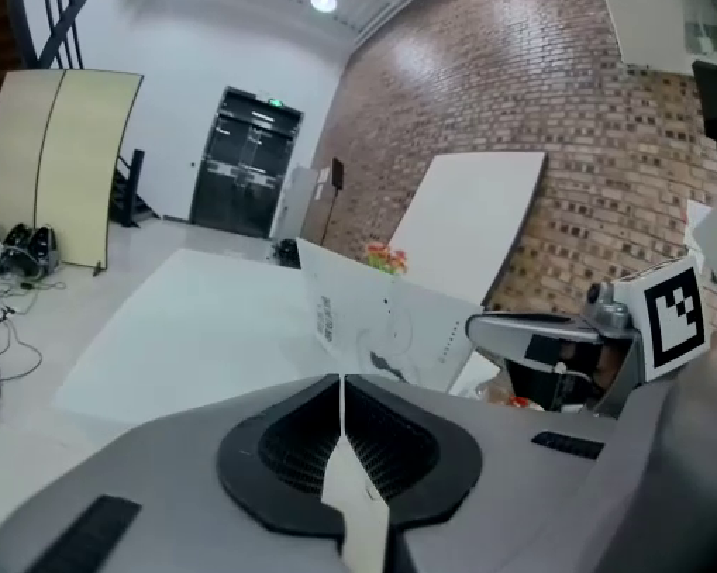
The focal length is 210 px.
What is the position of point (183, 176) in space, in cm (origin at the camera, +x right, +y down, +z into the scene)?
(-376.7, -235.9, 338.6)

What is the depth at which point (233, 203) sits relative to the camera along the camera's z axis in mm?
4262

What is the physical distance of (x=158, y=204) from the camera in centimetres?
329.4

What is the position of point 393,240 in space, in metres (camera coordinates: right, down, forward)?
(0.284, -0.368, 1.666)

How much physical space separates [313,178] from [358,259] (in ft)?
8.838

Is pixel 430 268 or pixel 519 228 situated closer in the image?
pixel 519 228

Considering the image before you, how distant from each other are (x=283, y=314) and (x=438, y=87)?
100.81 inches

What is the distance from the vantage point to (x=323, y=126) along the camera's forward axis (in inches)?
174.03

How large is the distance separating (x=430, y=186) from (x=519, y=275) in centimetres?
91.8

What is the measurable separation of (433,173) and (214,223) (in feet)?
15.818

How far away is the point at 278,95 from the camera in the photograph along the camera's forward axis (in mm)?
3593

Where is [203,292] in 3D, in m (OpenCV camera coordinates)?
(-0.327, 0.017, 0.385)

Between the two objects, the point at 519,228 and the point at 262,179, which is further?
the point at 262,179

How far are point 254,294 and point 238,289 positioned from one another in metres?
0.041

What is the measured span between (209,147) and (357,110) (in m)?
3.302

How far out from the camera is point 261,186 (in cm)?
443.3

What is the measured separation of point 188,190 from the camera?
3560 millimetres

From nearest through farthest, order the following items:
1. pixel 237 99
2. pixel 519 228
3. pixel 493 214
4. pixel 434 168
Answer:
pixel 519 228 → pixel 493 214 → pixel 434 168 → pixel 237 99

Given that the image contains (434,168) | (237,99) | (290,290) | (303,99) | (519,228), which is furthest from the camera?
(303,99)

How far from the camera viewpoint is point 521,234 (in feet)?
3.205

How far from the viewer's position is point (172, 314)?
0.280 metres

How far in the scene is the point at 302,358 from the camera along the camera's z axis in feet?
1.069

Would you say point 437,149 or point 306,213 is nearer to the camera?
point 437,149
